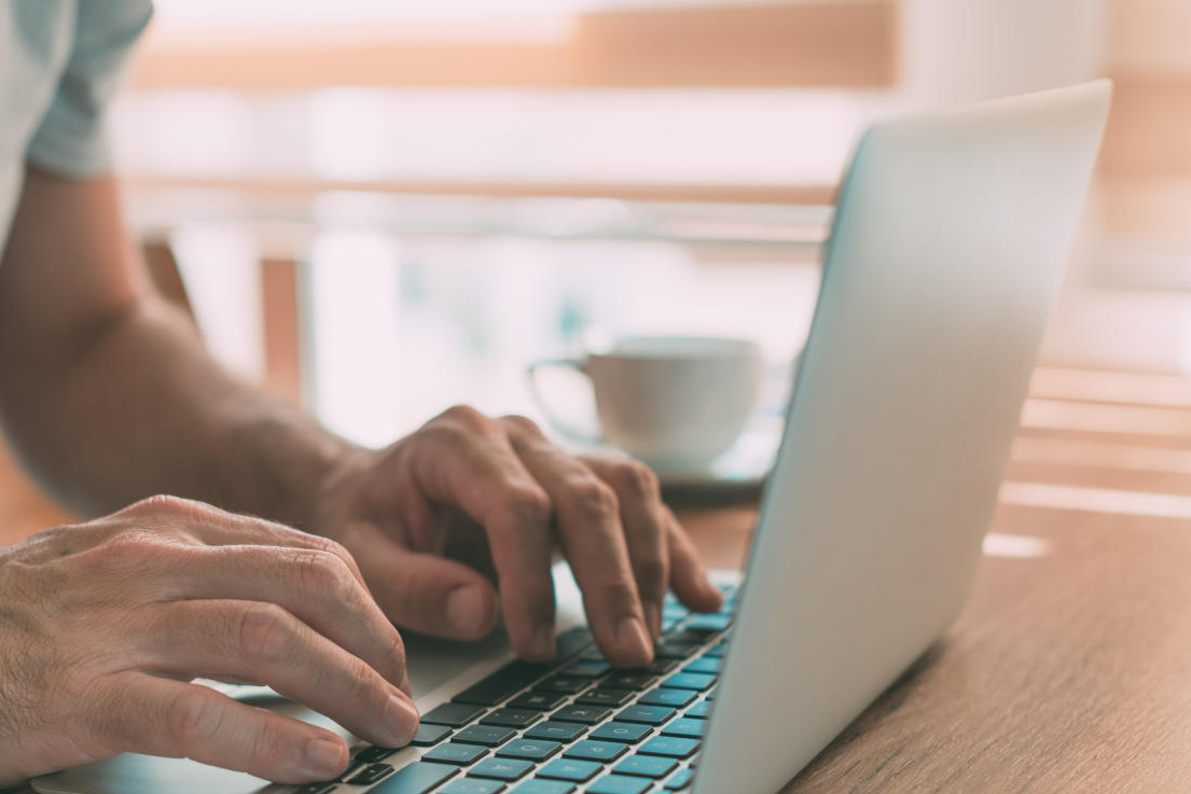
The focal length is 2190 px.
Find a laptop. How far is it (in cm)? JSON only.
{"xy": [802, 579], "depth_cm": 57.9}
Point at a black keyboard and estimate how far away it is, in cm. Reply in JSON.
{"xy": [558, 738], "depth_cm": 65.9}
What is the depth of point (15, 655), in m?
0.655
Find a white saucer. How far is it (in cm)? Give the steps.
Position in the image: (729, 462)
Edge pixels: (664, 486), (780, 442)
Apparent size = sqrt((780 - 664)**2 + (486 - 442)**2) = 124 px
Actual size ~ 6.3 cm
Distance from the camera = focal length * actual size / apparent size = 2190 * 6.3 / 124 = 111.3 cm
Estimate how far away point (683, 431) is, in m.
1.085
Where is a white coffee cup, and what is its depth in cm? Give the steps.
Position in the image: (665, 398)
Edge pixels: (535, 398), (758, 394)
Apparent size = sqrt((758 - 535)**2 + (398 - 394)**2) = 223 px
Actual size ~ 11.0 cm
Distance from the camera = focal length * actual size / apparent size = 2190 * 11.0 / 223 = 108.0 cm
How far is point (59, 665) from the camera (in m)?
0.646
